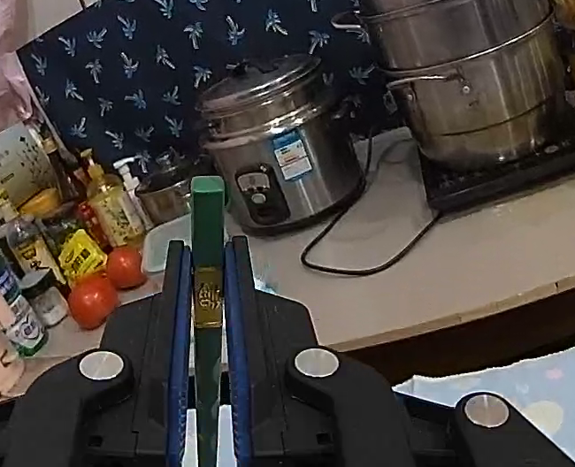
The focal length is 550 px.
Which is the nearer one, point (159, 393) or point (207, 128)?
point (159, 393)

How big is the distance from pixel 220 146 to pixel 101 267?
1.138 ft

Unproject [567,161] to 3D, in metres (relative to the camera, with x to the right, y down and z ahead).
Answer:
(0.402, -0.083, 0.706)

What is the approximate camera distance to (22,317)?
83.7cm

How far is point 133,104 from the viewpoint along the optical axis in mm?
1193

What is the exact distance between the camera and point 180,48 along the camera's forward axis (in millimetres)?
1093

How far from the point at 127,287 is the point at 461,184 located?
582 mm

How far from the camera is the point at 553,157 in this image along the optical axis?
706 mm

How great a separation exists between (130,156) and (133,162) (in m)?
0.015

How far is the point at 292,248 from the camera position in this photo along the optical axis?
881 millimetres

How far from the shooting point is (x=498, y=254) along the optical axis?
0.650m

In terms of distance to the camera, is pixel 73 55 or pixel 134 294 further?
pixel 73 55

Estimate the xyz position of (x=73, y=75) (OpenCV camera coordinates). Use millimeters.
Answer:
(-495, -358, 1166)

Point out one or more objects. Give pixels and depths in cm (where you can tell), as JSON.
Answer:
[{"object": "counter", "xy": [517, 263], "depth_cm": 62.1}, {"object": "green chopstick", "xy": [207, 325]}]

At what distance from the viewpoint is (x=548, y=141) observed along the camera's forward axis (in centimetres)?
73.1

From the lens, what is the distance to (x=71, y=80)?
1.174 meters

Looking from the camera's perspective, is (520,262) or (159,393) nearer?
(159,393)

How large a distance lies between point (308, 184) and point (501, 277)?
0.377 metres
